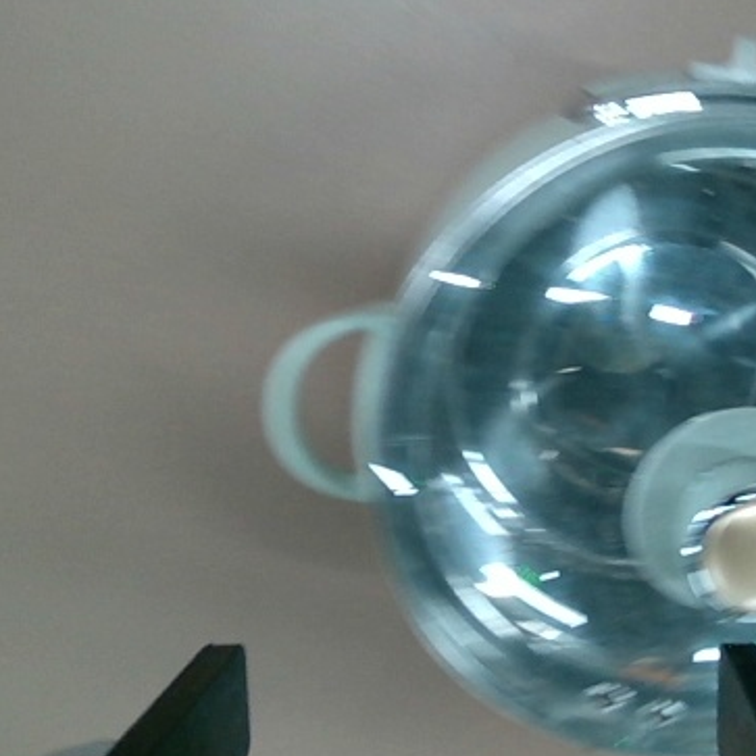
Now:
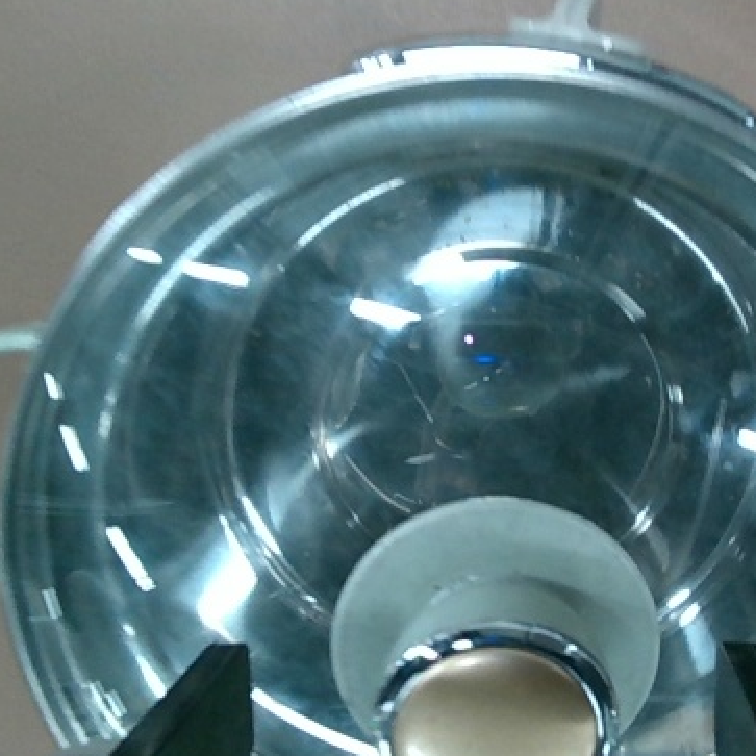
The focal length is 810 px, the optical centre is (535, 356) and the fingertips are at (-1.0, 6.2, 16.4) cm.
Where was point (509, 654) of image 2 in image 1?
out of view
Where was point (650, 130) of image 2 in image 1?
out of view
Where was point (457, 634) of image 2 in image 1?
[736, 493]
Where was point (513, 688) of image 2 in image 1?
out of view
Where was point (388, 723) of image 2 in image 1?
[695, 559]
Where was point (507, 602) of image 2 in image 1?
out of view
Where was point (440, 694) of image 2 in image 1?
[732, 532]
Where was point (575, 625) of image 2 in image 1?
out of view
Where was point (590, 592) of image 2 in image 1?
out of view
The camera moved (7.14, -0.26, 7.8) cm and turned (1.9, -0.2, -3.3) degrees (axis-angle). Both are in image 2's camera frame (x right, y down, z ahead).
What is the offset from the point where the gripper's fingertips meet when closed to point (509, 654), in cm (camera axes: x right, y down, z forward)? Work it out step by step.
In image 1: out of view, so can't triangulate
Depth by eye ~ 14.7 cm
Right of the camera = (x - centre x) * depth / focal length = (509 - 535) * 14.7 / 810 = -0.5 cm
Down from the camera = (y - centre y) * depth / focal length = (654 - 356) * 14.7 / 810 = 5.4 cm
Offset = (right, down, depth) - fingertips = (-0.5, 5.4, 14.7) - (-1.0, 6.2, 16.4) = (0.5, -0.8, -1.7) cm
Between the fingers? yes
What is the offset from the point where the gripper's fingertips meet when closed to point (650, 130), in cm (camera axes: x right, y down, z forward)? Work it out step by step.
In image 1: out of view, so can't triangulate
Depth by eye ~ 18.3 cm
Right of the camera = (x - centre x) * depth / focal length = (650 - 535) * 18.3 / 810 = 2.6 cm
Down from the camera = (y - centre y) * depth / focal length = (130 - 356) * 18.3 / 810 = -5.1 cm
Offset = (right, down, depth) - fingertips = (2.6, -5.1, 18.3) - (-1.0, 6.2, 16.4) = (3.6, -11.3, 1.9) cm
Between the fingers? no
